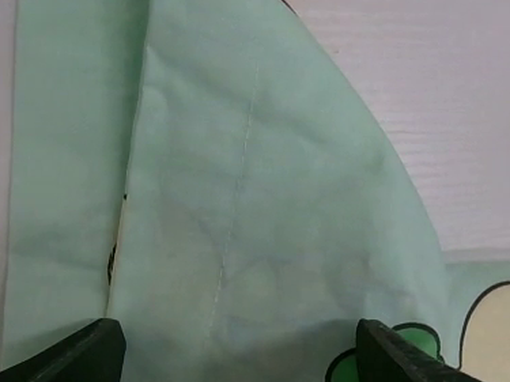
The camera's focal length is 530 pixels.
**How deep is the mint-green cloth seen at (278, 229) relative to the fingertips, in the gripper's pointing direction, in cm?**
Approx. 2.8 centimetres.

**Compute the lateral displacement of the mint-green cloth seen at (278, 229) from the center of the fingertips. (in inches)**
From here, 0.5 inches to the right.

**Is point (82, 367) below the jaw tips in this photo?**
Yes.

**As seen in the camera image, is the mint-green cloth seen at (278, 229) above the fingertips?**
Yes.

